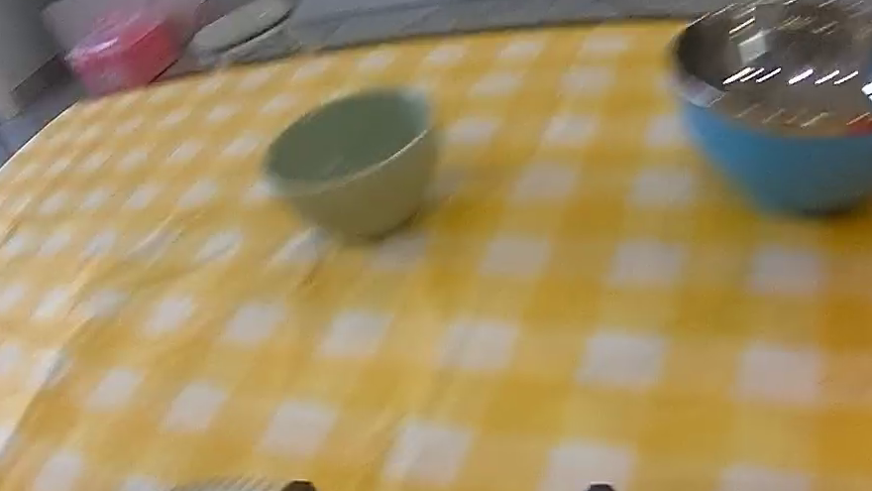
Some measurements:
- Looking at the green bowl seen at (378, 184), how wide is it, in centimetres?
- 9 centimetres
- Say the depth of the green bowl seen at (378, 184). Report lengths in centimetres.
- 35 centimetres
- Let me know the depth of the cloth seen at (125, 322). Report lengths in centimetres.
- 41 centimetres
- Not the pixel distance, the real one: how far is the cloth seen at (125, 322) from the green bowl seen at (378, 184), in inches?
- 7 inches
